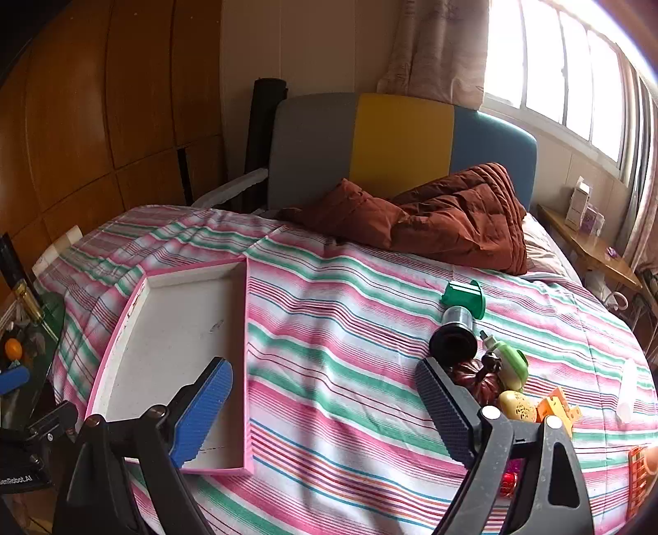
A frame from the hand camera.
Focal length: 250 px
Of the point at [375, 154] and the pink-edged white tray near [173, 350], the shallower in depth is the pink-edged white tray near [173, 350].
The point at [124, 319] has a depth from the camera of 27.1 centimeters.
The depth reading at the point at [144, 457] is 4.5 centimeters.
